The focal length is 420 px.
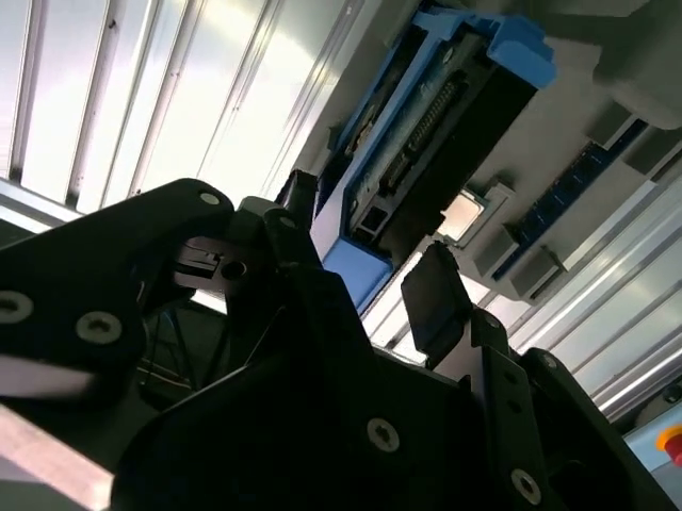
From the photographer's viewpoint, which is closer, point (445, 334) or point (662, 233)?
point (445, 334)

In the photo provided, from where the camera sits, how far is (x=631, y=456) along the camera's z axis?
9.1 centimetres

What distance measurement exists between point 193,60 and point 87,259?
0.226 meters

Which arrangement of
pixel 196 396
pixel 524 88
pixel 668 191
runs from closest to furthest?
pixel 196 396
pixel 524 88
pixel 668 191

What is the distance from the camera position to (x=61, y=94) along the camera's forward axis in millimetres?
271

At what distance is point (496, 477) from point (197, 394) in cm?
4.9

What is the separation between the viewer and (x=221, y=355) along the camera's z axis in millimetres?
1351

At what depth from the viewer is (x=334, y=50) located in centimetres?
25.2

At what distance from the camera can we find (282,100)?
0.269m

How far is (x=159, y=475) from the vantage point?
0.054 m

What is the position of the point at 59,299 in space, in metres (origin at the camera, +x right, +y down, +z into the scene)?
(-0.042, 0.007, 0.063)

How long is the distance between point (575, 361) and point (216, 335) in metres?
1.255

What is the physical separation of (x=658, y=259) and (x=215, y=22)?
353 mm

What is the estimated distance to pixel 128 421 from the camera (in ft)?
0.200

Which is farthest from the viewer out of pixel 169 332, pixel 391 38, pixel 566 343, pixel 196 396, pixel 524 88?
pixel 169 332

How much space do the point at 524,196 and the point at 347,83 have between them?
14.0cm

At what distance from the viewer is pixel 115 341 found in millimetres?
61

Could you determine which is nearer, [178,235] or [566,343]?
[178,235]

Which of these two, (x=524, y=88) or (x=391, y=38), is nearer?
(x=524, y=88)

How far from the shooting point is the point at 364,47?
0.247m

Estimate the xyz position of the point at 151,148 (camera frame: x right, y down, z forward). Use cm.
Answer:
(-12.9, -7.2, 28.9)

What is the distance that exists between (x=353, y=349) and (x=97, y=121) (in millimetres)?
282

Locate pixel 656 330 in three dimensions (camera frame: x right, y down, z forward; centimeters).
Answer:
(27.1, 6.6, 35.7)
